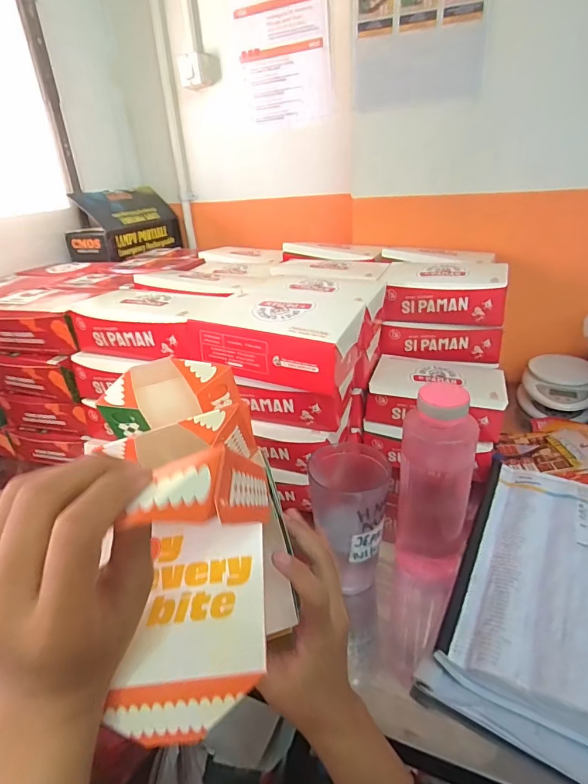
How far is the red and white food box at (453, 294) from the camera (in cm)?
66.2
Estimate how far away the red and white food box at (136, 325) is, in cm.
57.7
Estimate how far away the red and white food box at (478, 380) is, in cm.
62.1
